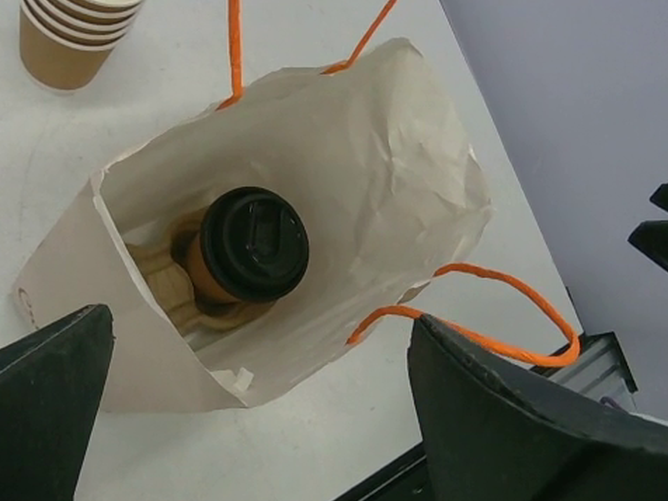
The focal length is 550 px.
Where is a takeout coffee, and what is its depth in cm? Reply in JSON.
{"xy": [249, 251], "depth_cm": 40.3}
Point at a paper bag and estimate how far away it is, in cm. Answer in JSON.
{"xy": [361, 146], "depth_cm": 37.5}
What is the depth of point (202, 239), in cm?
40.2
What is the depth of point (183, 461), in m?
0.458
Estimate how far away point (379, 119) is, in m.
0.355
